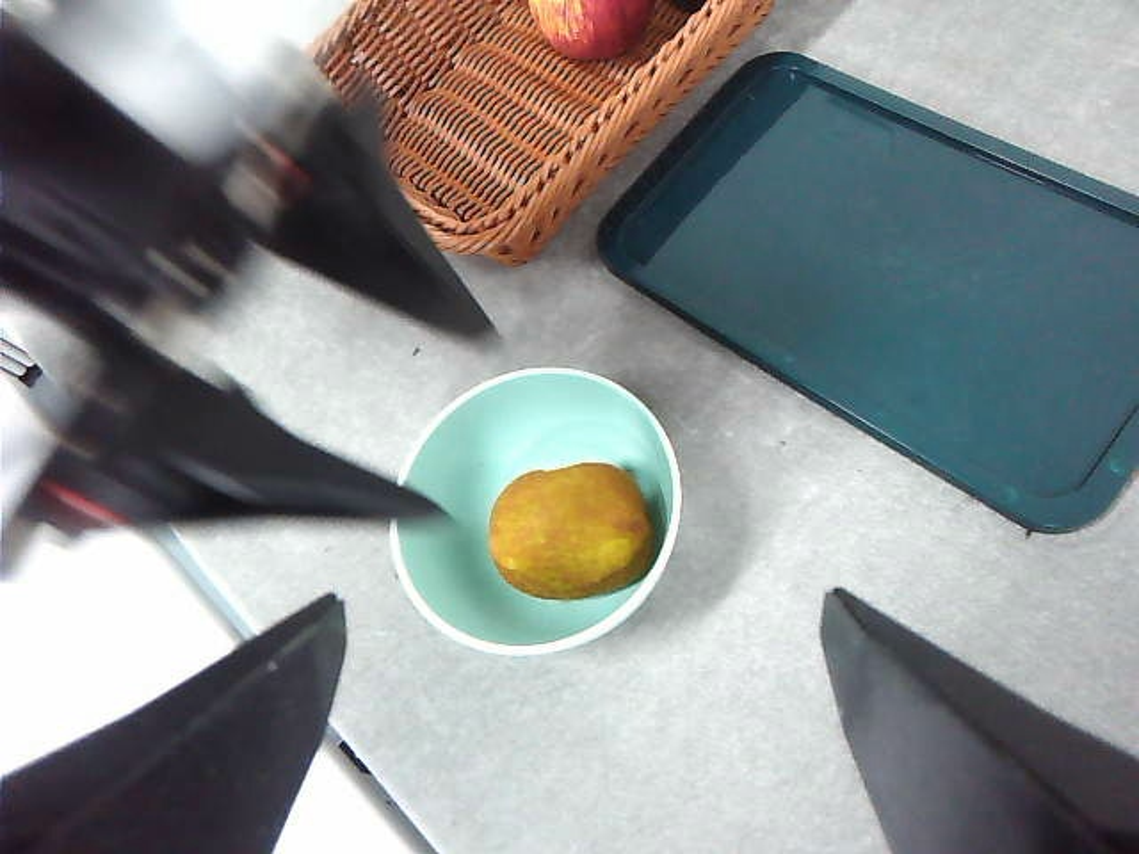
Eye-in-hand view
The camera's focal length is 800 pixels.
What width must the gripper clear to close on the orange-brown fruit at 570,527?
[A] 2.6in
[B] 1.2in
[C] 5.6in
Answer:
[A] 2.6in
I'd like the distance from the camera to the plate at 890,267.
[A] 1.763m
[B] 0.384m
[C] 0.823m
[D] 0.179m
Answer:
[B] 0.384m
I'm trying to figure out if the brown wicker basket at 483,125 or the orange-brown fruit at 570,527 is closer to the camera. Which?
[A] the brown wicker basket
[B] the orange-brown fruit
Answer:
[B] the orange-brown fruit
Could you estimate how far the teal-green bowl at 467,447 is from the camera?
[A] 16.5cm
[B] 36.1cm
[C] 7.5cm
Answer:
[B] 36.1cm
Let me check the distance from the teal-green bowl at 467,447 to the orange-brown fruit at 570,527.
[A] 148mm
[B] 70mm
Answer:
[B] 70mm
